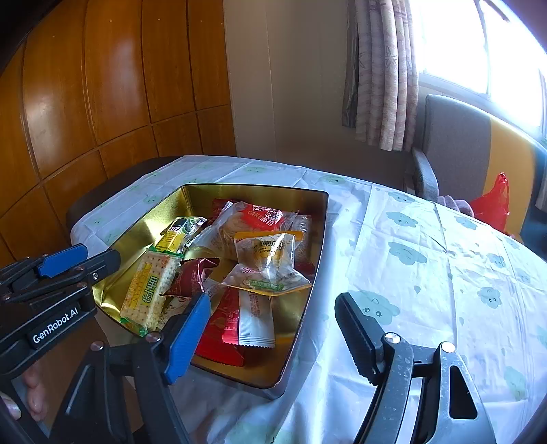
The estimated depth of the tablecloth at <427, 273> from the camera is 24.3cm.
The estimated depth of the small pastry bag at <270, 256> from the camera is 19.7cm.
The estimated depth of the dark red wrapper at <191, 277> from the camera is 20.1cm.
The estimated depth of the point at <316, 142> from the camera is 136.5cm.
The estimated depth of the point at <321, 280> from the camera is 24.0cm.
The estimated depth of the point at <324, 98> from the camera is 113.8cm.
